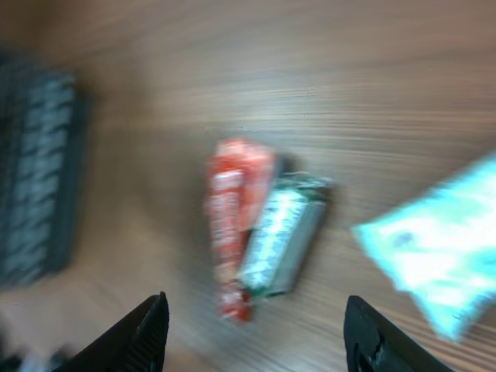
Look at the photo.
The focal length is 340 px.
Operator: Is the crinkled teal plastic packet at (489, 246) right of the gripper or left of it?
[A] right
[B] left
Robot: [A] right
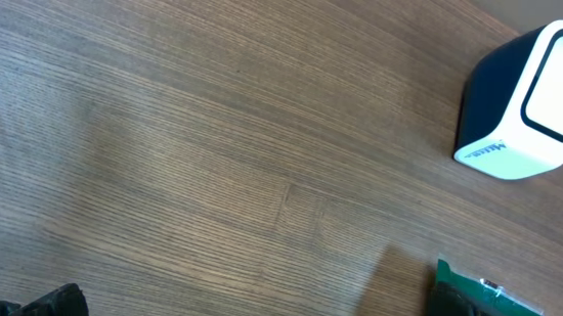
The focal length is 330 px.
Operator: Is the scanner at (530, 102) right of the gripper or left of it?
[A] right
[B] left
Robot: [A] right
